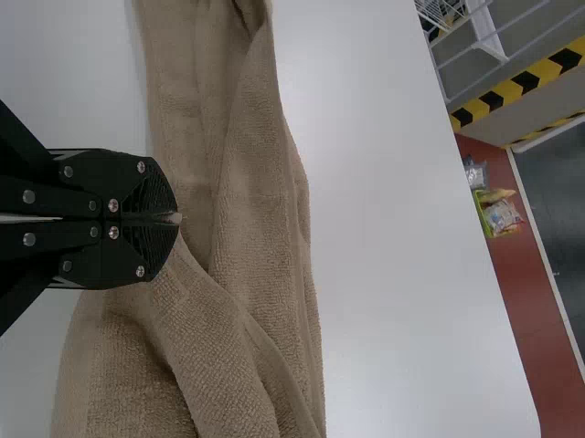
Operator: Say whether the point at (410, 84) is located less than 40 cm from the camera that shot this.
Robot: No.
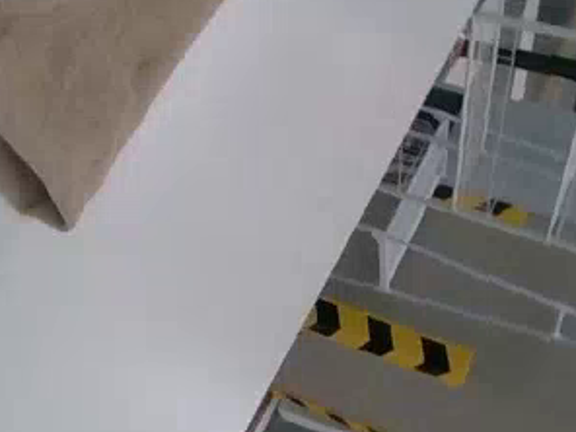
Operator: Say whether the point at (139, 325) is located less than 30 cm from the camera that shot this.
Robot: No.
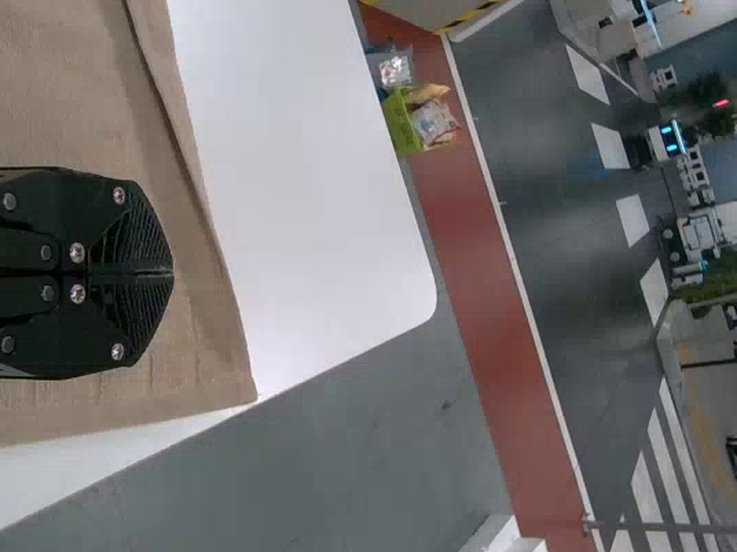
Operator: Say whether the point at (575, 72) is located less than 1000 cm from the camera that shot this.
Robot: Yes.
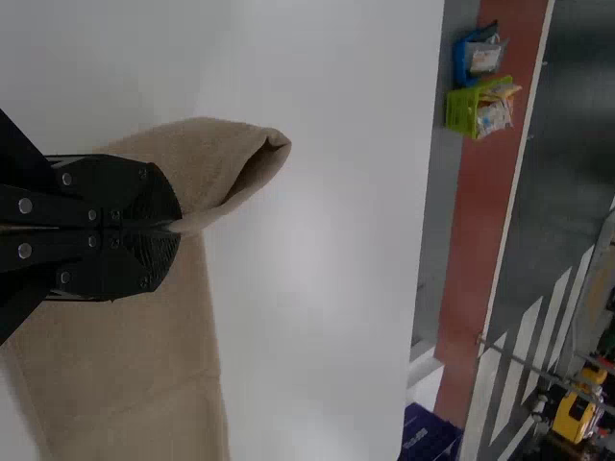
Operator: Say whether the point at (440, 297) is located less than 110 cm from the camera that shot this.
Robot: No.
